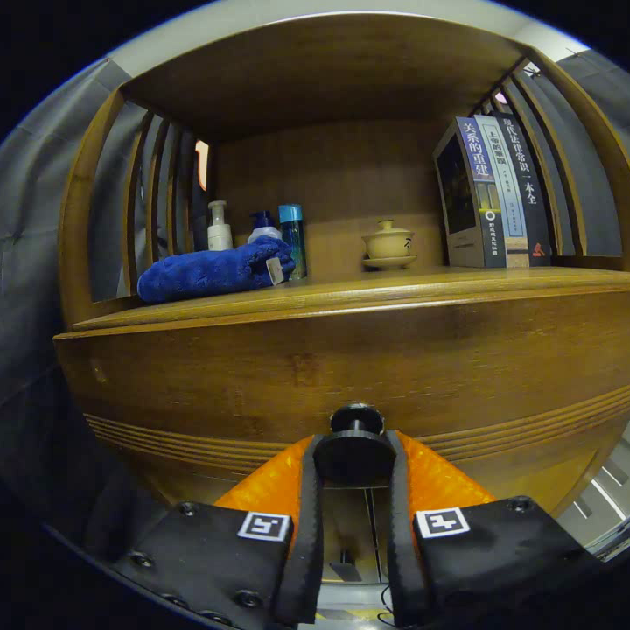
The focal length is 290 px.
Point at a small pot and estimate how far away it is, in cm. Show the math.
Position in the image: (388, 243)
Edge pixels: (363, 239), (411, 239)
Span in pixels = 411 − 363 = 48 px
Real span ≈ 7.7 cm
Depth = focal length × real span ÷ span in pixels = 290 × 7.7 ÷ 48 = 46.5 cm
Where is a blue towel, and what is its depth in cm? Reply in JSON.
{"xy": [197, 274], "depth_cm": 28.0}
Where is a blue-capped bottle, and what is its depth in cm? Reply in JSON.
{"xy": [290, 224], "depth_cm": 46.1}
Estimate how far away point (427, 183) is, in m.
0.496
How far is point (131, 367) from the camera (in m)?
0.159
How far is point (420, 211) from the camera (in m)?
0.512
